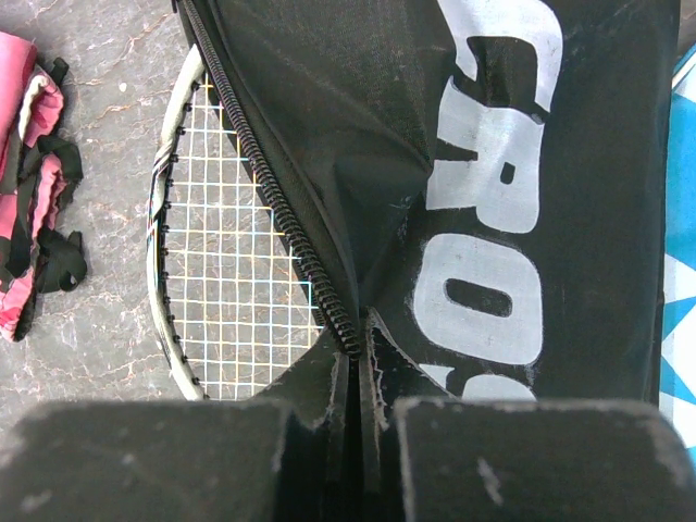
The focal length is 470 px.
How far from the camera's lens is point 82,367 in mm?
405

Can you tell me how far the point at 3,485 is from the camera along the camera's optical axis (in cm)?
3.2

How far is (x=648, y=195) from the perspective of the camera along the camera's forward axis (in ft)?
0.66

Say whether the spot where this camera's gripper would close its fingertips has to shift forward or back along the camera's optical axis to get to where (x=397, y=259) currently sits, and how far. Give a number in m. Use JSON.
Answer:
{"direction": "forward", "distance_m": 0.081}

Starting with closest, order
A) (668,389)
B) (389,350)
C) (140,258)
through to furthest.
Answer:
(389,350)
(668,389)
(140,258)

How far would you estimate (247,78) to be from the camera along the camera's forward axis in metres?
0.16

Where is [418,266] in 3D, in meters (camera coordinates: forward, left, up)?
(0.231, -0.035, -0.003)

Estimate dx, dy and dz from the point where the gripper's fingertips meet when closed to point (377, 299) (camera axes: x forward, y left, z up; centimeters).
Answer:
(7.3, -1.2, -0.1)

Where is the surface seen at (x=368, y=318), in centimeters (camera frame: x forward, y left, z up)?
(12.7, -0.6, -1.5)

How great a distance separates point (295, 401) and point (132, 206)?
343 mm

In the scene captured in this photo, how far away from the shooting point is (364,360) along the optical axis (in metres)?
0.10

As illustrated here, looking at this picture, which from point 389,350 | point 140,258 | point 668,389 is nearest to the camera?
point 389,350

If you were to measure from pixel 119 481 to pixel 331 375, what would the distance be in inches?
2.35

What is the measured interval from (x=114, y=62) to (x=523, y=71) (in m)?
0.32

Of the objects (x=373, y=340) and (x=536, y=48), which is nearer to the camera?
(x=373, y=340)

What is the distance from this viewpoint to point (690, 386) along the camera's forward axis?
0.653ft

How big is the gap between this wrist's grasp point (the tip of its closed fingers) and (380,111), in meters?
0.08

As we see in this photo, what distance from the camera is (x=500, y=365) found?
0.740 feet

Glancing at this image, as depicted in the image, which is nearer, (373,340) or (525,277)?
(373,340)

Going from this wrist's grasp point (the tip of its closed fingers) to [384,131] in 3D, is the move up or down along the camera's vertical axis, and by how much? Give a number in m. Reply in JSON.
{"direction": "up", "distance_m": 0.067}

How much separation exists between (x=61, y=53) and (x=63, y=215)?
13.7 centimetres

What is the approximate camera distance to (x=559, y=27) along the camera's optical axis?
0.693 feet

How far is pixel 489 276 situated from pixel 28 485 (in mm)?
216

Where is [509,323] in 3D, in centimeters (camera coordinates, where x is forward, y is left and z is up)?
(22.5, -7.8, -3.0)

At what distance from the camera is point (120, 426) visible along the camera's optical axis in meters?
0.03

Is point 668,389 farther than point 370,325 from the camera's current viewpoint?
Yes

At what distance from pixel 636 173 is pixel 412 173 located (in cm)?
10.3
